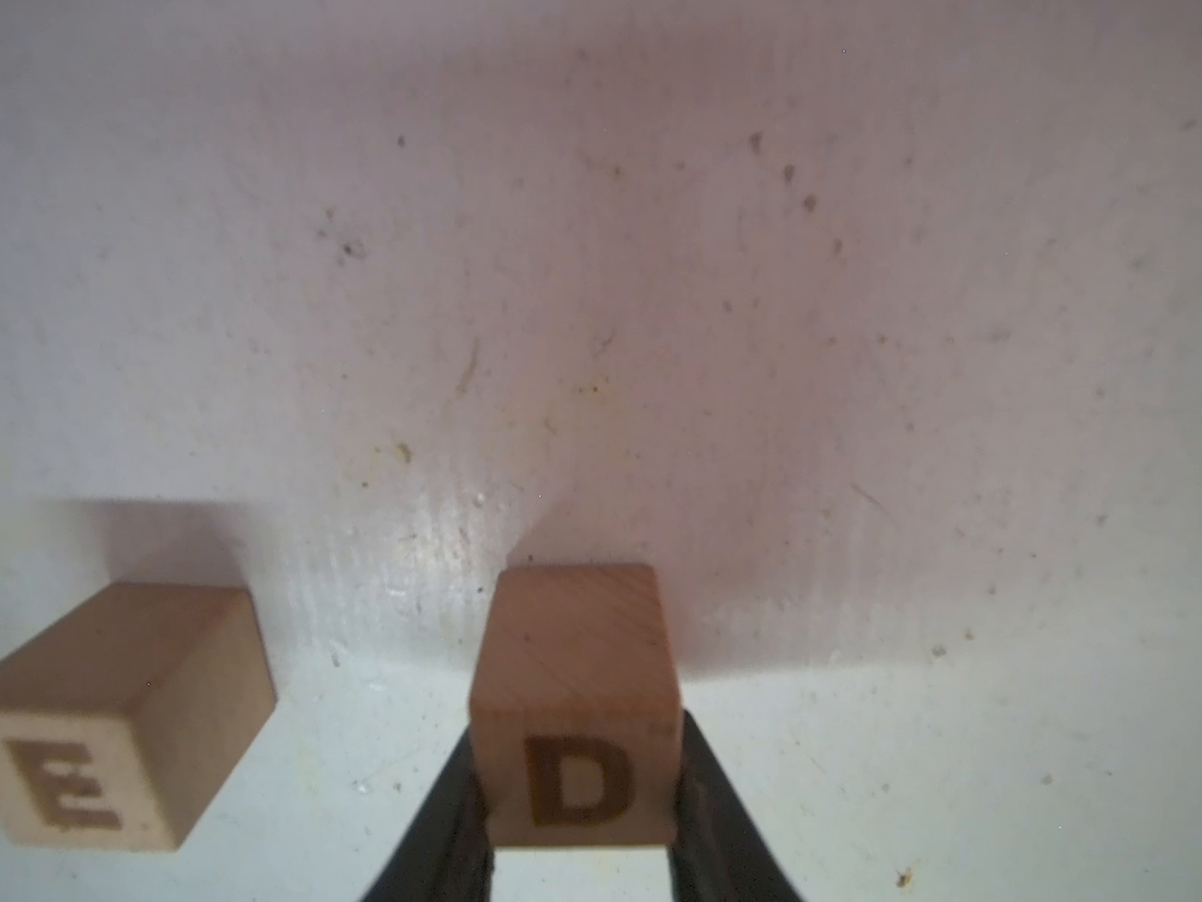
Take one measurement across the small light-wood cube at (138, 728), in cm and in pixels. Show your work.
Actual size ≈ 4.2 cm
Edge pixels: (61, 618), (199, 816)
Size in the image = √((199 - 61)² + (816 - 618)²) = 241 px
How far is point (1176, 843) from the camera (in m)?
0.116
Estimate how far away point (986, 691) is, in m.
0.104
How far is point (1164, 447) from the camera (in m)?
0.084
